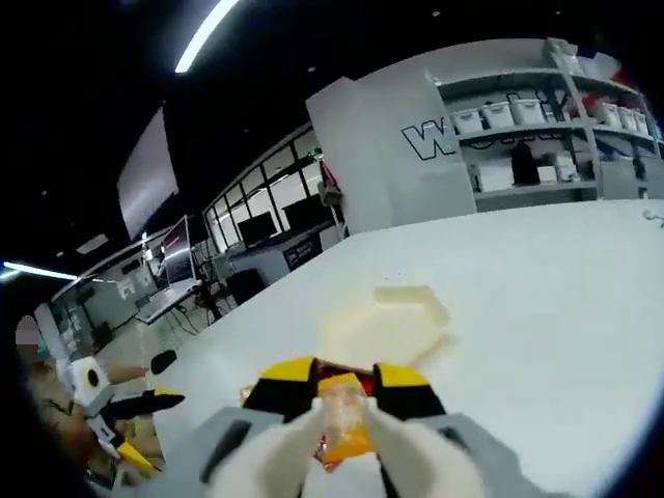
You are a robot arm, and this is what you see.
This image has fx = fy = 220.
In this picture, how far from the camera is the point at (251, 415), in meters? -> Maybe 0.052 meters.
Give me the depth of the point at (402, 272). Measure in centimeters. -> Looks like 53.9 centimeters.
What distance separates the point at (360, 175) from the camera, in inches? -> Depth: 100.1 inches.
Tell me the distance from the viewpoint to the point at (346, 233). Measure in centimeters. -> About 294.4 centimeters from the camera.
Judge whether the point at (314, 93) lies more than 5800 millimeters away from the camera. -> No.
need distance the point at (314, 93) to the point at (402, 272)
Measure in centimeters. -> Roughly 303.4 centimeters.
